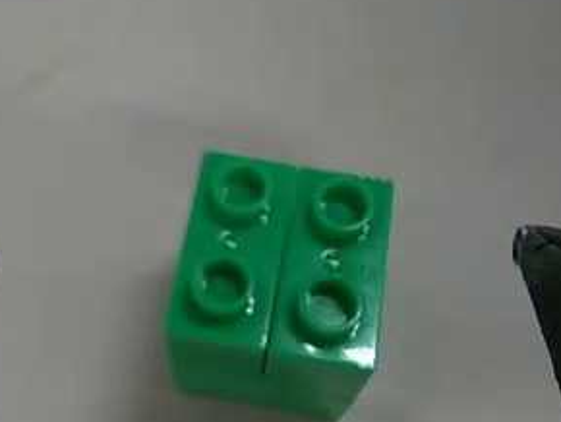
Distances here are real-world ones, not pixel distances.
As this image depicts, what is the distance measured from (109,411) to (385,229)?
0.187 ft

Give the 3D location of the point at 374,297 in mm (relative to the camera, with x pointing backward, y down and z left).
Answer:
(-118, 13, -14)

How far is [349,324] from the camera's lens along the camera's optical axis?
4.43 inches

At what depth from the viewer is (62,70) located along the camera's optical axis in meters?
0.17

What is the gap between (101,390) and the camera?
5.19 inches

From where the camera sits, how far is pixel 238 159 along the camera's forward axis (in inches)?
4.91

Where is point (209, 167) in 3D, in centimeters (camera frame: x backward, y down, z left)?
(-12.6, -0.7, 1.2)

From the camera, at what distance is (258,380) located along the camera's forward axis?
0.12m

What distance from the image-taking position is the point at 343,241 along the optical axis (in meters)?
0.12

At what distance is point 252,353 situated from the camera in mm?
115

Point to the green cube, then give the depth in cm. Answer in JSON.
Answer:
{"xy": [279, 277], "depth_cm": 11.8}

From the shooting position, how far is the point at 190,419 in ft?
0.44
